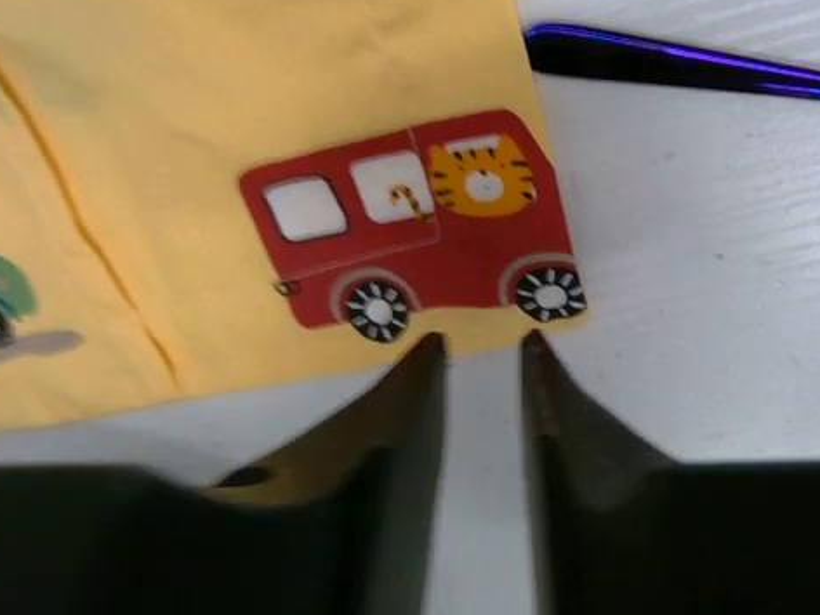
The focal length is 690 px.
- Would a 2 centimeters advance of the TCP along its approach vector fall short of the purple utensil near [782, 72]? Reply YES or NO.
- YES
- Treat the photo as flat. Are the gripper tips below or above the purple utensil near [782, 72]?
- Below
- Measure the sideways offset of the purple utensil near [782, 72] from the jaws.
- Right: 0.07 meters
